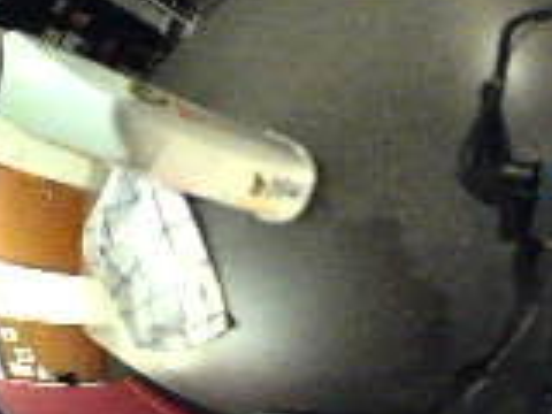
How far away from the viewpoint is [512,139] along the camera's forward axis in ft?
0.42

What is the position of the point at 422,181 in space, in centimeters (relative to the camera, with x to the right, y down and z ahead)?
(10.5, -1.5, 17.1)

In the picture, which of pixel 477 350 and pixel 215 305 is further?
pixel 215 305

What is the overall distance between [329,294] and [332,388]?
0.08m

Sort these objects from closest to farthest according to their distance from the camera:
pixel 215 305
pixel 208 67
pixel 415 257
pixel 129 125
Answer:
pixel 129 125
pixel 415 257
pixel 215 305
pixel 208 67

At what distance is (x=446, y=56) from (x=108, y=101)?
237mm

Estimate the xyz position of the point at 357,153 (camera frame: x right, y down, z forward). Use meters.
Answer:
(0.067, -0.043, 0.207)

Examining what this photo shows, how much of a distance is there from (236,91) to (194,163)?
0.730 feet

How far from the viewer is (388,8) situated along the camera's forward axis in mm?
196

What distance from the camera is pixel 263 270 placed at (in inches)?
10.08

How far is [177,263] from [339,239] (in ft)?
0.70

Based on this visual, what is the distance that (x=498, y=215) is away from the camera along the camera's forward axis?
0.439ft

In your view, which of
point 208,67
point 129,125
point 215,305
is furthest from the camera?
point 208,67

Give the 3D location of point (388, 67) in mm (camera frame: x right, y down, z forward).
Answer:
(98, -120, 194)

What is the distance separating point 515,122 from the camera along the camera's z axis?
0.13 m

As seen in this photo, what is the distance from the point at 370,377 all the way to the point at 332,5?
37.4cm

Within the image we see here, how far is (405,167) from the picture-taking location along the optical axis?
18.0 centimetres

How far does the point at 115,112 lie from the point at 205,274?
22.4 cm

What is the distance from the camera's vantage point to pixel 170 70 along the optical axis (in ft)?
1.62

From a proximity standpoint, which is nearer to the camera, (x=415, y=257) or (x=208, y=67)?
(x=415, y=257)

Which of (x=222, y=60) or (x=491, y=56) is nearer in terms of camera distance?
(x=491, y=56)

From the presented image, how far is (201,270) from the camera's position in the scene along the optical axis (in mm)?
302

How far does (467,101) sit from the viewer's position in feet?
0.49
